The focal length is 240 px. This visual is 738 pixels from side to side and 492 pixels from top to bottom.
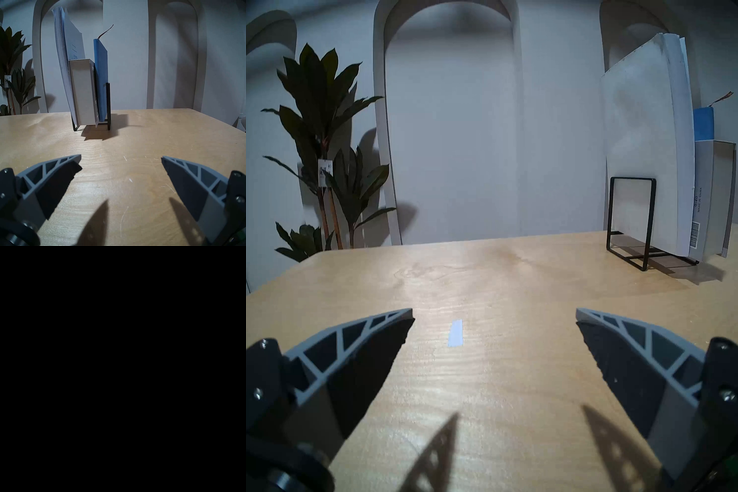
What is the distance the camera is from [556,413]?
0.146 meters

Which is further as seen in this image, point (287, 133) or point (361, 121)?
point (287, 133)

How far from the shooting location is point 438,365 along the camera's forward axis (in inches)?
7.77

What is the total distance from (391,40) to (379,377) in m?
1.834

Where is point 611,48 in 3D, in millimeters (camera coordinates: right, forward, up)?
(799, 1374, 1336)

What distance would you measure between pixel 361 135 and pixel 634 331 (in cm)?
149.1

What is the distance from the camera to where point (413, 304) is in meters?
0.297

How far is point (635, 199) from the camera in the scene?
0.366 metres

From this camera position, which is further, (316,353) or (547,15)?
(547,15)

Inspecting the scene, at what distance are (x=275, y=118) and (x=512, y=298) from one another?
6.320 feet

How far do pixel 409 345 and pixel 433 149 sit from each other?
1.430 metres

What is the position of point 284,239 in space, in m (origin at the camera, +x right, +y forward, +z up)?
(-0.980, 1.020, 0.033)

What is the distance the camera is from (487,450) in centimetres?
12.5

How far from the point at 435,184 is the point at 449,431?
58.60 inches

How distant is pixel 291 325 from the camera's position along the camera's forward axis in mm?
255

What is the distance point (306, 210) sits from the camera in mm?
1264

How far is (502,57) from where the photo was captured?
4.372 ft

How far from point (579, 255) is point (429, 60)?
1.523m

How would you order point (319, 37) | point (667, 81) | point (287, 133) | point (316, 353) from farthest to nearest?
1. point (287, 133)
2. point (319, 37)
3. point (667, 81)
4. point (316, 353)

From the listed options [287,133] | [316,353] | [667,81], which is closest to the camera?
[316,353]

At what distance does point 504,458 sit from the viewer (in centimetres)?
11.9

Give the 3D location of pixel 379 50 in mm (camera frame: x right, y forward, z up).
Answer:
(-645, 1174, 1105)

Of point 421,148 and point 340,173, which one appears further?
point 421,148
